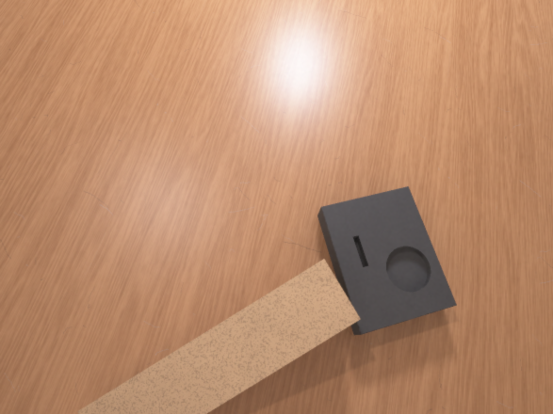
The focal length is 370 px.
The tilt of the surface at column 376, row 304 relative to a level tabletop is 0 degrees.
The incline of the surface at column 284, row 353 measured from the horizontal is 17 degrees.
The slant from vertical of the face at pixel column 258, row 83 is 90 degrees.
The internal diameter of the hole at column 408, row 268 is 4 centimeters.
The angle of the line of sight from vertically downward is 20 degrees.
